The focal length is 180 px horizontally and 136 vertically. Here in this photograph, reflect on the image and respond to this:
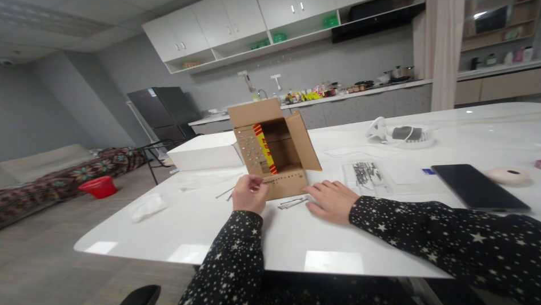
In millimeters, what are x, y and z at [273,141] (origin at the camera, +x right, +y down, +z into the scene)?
(12, -54, 668)

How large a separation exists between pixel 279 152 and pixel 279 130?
0.355 feet

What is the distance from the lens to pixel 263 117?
0.49 metres

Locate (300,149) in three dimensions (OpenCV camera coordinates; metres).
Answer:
(0.079, -0.010, 0.457)

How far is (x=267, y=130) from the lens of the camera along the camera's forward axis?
674mm

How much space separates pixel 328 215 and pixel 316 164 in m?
0.14

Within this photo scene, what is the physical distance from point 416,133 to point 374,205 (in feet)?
1.30

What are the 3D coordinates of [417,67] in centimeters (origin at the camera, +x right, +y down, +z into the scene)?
(184.8, -141.1, 191.5)

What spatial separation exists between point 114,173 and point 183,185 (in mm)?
4728

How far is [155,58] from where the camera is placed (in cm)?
263.3

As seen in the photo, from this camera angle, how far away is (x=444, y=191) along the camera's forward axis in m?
0.35

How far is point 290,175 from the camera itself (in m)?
0.50

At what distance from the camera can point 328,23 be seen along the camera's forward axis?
6.010 feet

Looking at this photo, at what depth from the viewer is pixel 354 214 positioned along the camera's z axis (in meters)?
0.32

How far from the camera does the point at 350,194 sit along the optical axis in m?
0.36

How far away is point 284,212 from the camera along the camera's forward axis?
1.411 ft

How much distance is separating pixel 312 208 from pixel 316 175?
0.16 metres

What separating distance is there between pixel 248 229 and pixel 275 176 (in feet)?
0.62
